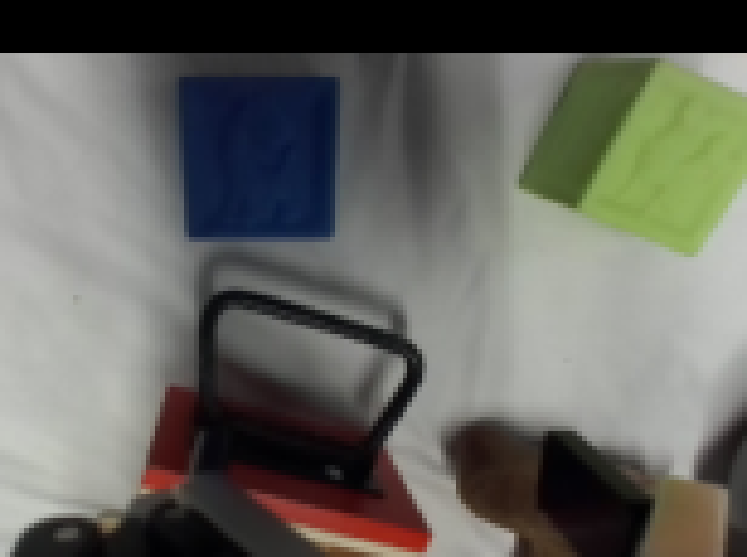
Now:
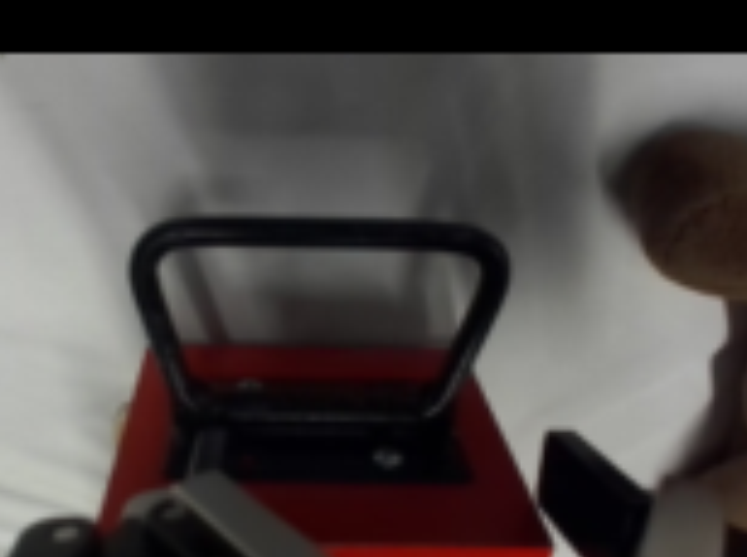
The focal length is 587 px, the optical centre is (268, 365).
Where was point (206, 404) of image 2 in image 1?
moved
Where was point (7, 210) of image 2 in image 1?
[62, 428]
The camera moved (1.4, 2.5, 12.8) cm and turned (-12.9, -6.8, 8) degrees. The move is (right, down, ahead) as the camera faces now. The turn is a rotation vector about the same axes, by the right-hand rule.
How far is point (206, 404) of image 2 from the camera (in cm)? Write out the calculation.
Same point in image 1: it moved, so can't triangulate
Depth by eye ≈ 16.7 cm
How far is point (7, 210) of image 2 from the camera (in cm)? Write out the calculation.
Same point in image 1: (62, 428)
Lens distortion: small
Without the rotation = (62, 428) rotated by (12.9, 6.8, -8) degrees = (139, 318)
Disparity in x = 139 - 7 = 132 px
Pixels from centre = 139 - 268 = -129 px
Depth = (focal length * move right - pixels from centre * move ahead) / disparity = (587 * 1.4 - (-129) * 12.8) / 132 = (821.8 - (-1651.2)) / 132 = 2473 / 132 = 18.7 cm
